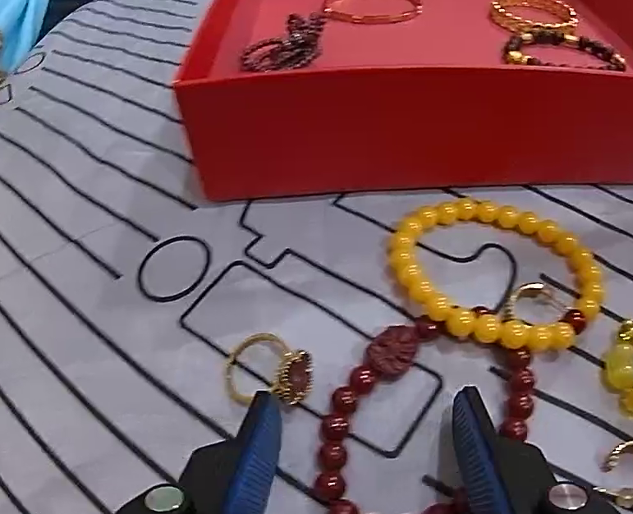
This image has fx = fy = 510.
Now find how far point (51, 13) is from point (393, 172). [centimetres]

37.2cm

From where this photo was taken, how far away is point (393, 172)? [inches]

6.6in

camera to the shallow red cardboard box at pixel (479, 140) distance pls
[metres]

0.155m

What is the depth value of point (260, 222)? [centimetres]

17.1cm

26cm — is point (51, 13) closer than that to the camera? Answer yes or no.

no

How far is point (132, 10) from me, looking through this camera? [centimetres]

32.8cm

